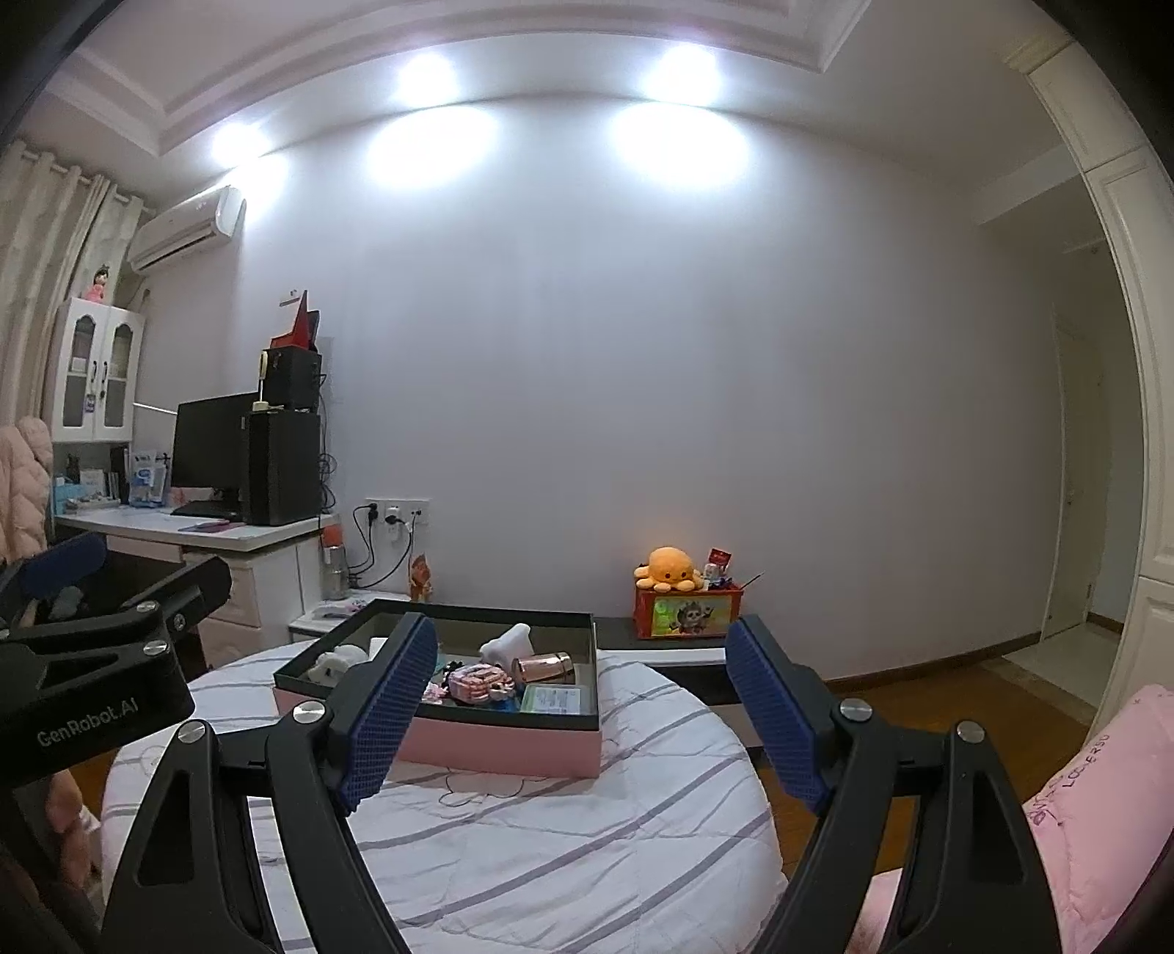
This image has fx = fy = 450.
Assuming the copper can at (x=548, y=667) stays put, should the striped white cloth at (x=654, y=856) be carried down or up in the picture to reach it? up
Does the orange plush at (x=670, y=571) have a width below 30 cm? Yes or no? yes
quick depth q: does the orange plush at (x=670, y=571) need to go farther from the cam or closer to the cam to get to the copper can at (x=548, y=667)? closer
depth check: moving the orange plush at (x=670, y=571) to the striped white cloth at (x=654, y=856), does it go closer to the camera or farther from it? closer
